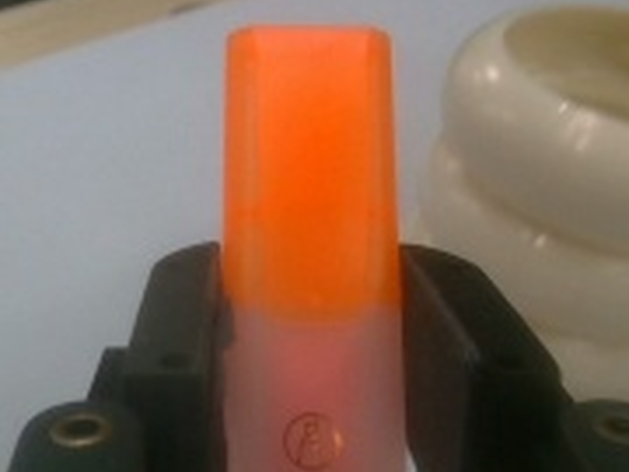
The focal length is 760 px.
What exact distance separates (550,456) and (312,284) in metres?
0.030

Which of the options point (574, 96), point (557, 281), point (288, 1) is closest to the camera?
point (557, 281)

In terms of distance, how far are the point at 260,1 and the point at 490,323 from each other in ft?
1.362

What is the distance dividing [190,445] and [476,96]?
0.537 feet

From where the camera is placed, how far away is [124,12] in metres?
0.483

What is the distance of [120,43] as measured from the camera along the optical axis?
400mm

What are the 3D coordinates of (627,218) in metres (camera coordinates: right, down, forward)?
(0.077, -0.004, 0.197)

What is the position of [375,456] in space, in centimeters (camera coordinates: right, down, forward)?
(0.7, 2.5, 8.6)

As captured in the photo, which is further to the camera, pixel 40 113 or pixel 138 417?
pixel 40 113

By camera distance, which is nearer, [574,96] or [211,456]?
[211,456]

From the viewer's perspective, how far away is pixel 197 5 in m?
0.504

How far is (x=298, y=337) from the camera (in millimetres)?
86

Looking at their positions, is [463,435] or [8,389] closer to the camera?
[463,435]

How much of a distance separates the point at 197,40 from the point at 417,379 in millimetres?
358

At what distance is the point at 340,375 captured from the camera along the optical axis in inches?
3.38

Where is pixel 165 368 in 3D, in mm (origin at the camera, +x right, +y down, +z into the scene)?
(-14, 12, 70)

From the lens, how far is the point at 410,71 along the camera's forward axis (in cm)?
42.0

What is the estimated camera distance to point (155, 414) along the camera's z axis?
0.227 feet

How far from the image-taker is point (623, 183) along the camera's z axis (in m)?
0.192

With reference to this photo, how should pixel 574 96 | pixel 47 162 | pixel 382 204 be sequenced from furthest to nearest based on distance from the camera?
pixel 47 162 → pixel 574 96 → pixel 382 204

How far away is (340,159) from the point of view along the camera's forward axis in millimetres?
90

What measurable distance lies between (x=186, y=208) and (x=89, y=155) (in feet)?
0.179
